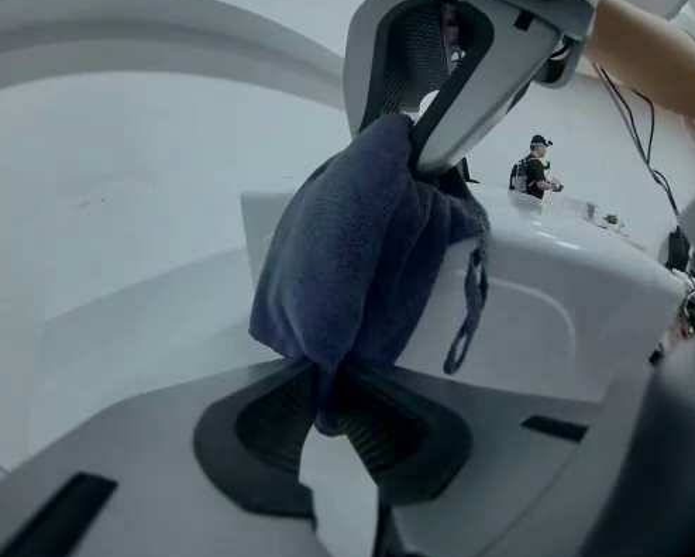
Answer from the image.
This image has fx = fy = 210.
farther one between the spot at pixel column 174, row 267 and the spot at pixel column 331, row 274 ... The spot at pixel column 174, row 267.
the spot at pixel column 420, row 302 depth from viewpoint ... 10.7 cm.
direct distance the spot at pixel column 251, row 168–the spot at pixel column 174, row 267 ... 41.0 cm.
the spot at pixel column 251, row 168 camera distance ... 62.0 cm.
